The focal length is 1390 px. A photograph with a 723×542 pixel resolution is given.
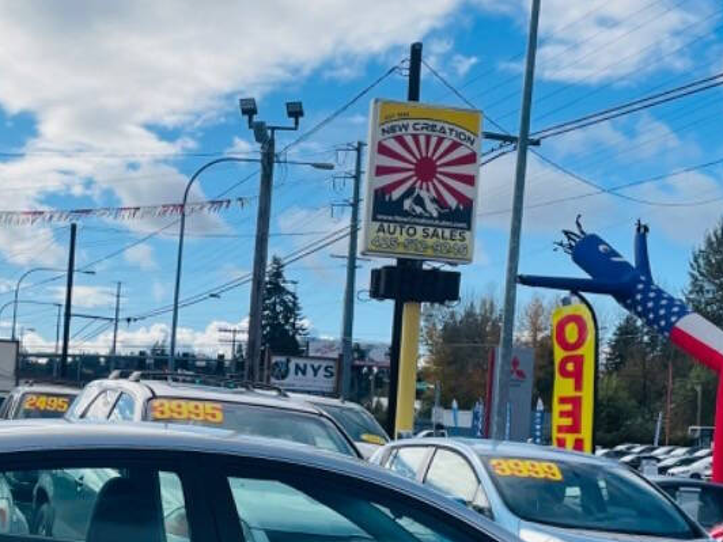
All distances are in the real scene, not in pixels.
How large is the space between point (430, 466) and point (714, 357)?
10609 millimetres

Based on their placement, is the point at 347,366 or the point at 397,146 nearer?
the point at 397,146

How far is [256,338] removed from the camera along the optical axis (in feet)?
106

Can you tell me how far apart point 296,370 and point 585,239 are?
30.0 meters

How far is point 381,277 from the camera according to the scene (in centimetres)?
2690

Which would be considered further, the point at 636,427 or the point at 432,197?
the point at 636,427

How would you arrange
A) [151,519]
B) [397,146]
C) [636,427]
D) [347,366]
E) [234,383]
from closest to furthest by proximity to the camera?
[151,519] < [234,383] < [397,146] < [347,366] < [636,427]

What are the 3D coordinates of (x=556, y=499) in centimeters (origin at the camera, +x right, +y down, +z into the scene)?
(132, 156, 963)

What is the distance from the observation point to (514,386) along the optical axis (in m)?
28.8

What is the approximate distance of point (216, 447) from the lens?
385 centimetres

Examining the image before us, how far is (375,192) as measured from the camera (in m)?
27.2

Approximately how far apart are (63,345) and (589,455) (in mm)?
49854

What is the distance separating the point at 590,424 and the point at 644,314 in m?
2.20

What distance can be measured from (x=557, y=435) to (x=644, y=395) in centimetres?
5907

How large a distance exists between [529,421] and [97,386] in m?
18.4

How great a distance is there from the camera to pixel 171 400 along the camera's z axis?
10.1m

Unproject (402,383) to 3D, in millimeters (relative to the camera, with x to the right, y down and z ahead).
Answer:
(760, 2102, 26043)

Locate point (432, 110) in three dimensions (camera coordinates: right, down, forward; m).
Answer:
(1.34, -3.08, 27.89)

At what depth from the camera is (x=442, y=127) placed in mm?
27884

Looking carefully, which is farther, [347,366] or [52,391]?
[347,366]

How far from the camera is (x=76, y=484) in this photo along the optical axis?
12.2 feet

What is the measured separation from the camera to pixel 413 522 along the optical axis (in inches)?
155

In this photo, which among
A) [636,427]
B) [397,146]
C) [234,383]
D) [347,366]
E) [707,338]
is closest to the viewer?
[234,383]
